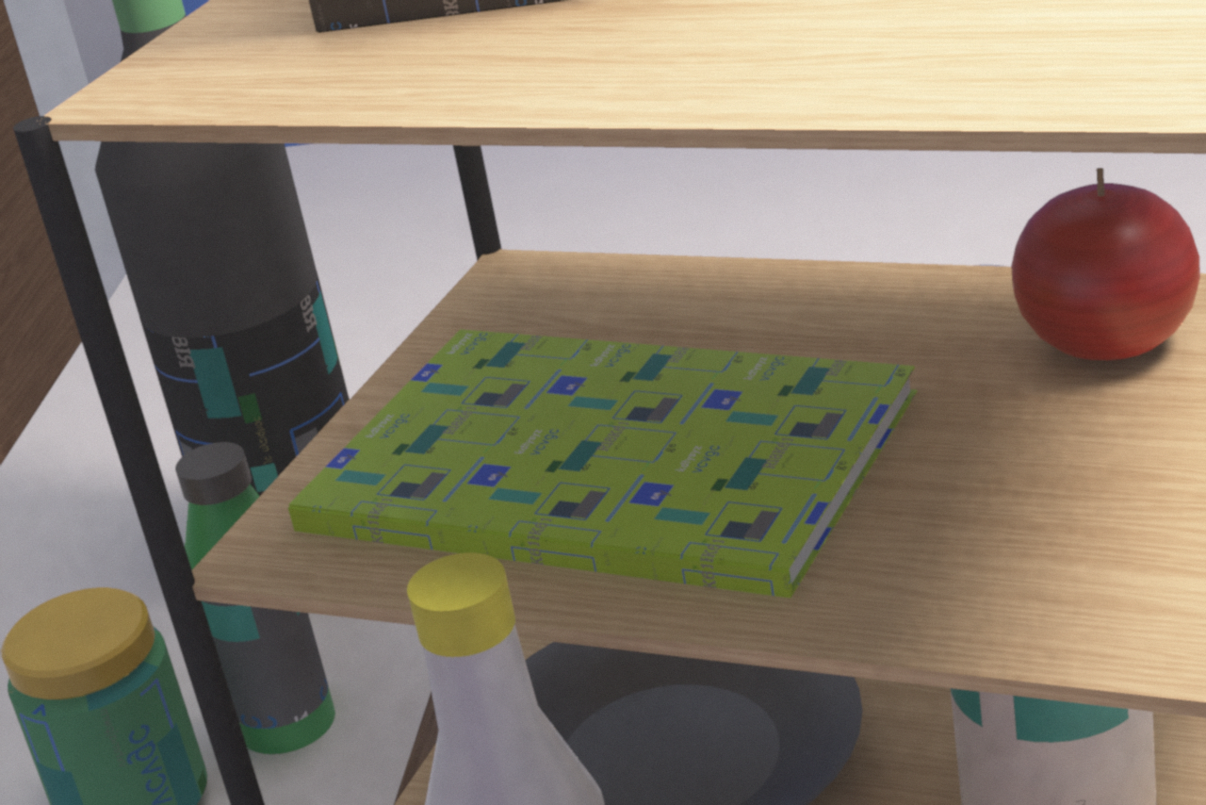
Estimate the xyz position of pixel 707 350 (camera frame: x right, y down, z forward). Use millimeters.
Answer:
(40, -20, 808)

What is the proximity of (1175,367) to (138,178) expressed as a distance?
0.465 meters

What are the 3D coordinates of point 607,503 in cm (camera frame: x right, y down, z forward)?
(0.1, 3.5, 72.4)

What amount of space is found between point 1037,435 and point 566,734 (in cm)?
27.7

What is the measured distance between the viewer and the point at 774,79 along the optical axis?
58.9 cm

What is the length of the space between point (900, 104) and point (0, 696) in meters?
0.640

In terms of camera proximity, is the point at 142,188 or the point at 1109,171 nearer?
the point at 142,188

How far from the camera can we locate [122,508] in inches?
46.01

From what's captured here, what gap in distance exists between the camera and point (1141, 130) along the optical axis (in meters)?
0.521

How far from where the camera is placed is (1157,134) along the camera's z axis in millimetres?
518

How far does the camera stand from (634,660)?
94.2cm

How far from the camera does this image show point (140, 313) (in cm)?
99.9

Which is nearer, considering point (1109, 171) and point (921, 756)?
point (921, 756)

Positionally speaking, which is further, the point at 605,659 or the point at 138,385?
the point at 138,385

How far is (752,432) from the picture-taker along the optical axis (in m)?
0.750

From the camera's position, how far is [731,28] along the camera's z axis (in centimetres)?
63.0

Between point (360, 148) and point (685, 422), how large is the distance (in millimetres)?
869
